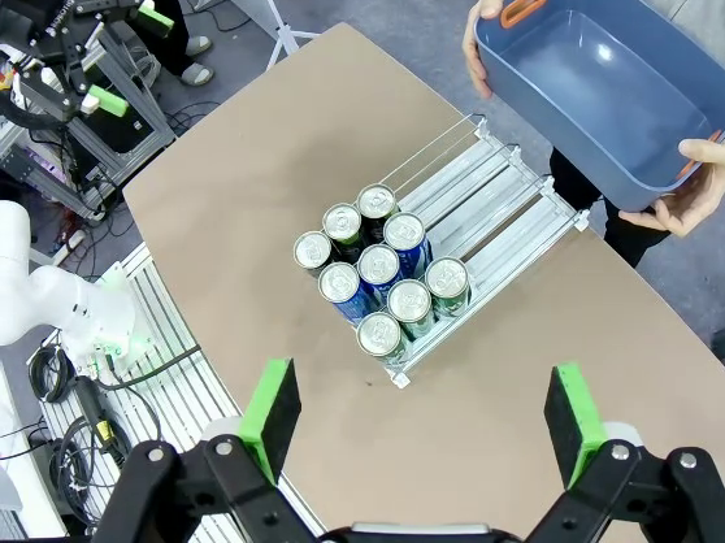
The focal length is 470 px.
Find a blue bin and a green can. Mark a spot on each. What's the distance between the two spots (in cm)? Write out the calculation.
Blue bin: at (593, 68), depth ≈ 54.0 cm
Green can: at (380, 335), depth ≈ 53.1 cm
Gap in the image plane ≈ 42.4 cm
Depth gap = 54.0 - 53.1 = 0.9 cm
Straight-line distance = √(gap in the image plane² + depth gap²) = √(42.4² + 0.9²) = 42.4 cm
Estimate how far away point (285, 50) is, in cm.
200.8
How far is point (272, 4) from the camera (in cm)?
173.6
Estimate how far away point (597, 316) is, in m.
0.648
